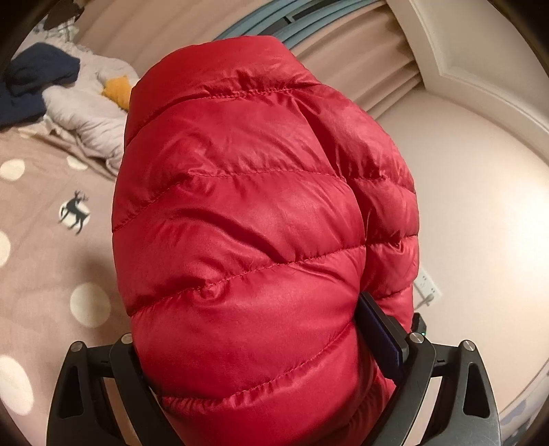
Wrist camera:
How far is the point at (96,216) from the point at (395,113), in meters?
2.058m
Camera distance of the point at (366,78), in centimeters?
120.4cm
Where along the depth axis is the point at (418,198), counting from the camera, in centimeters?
106.0cm
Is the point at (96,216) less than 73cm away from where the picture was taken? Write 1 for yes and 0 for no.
1
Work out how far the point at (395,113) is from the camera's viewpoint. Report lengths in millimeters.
1404mm
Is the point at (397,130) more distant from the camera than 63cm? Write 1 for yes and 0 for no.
1
